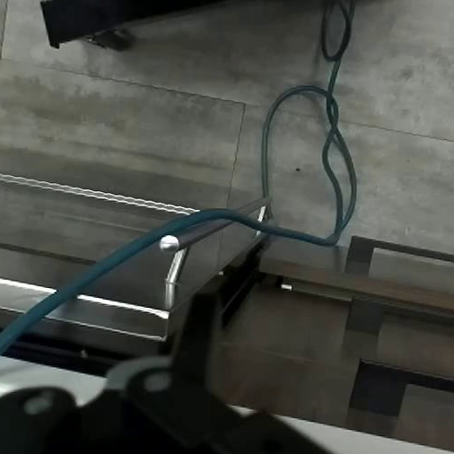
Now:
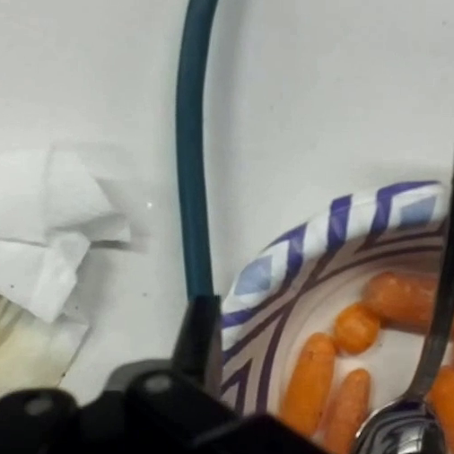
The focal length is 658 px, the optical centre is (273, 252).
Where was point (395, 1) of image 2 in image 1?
hidden
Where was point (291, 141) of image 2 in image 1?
out of view
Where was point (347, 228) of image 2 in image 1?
out of view
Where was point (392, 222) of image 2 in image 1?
out of view
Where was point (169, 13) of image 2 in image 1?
out of view
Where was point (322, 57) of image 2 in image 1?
out of view
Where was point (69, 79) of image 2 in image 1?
out of view
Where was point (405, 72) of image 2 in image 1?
out of view
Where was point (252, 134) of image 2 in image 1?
out of view
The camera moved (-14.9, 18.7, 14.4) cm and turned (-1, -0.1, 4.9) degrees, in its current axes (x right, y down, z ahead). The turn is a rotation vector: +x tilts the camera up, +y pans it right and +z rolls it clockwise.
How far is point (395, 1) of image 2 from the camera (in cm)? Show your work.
Match in image 1: hidden, so can't triangulate
Estimated depth ≈ 20.7 cm
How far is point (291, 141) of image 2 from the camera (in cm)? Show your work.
Match in image 1: out of view, so can't triangulate
Estimated depth ≈ 21.6 cm
